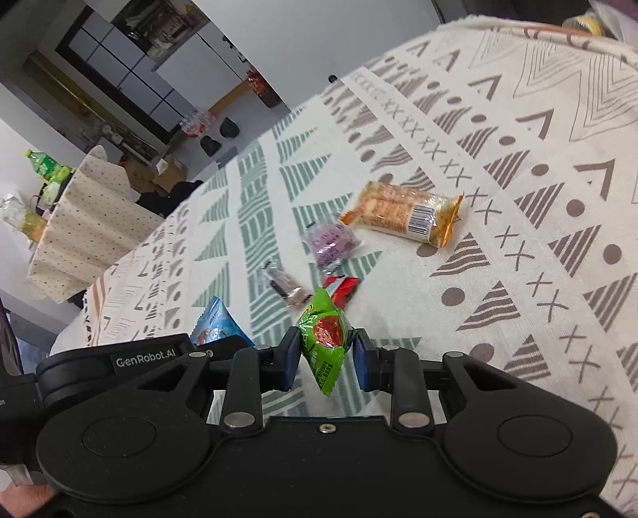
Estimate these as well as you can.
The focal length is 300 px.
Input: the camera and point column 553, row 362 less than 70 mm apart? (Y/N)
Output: N
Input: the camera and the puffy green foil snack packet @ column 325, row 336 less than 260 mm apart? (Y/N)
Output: Y
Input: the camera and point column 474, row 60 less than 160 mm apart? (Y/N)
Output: N
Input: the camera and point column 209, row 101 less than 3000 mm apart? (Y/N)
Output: Y
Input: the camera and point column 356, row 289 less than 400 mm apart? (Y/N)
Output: Y
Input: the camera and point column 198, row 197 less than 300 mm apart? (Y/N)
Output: N
